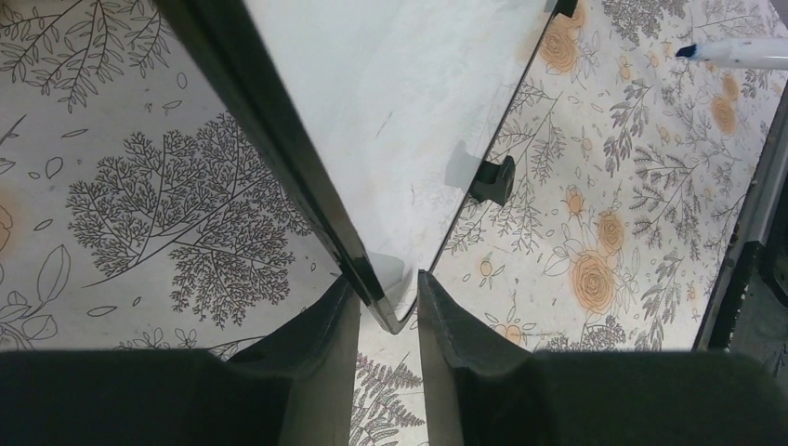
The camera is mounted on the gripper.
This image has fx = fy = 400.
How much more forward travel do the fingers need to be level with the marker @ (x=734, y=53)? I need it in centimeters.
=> approx. 2.9 centimetres
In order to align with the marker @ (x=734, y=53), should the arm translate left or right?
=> right
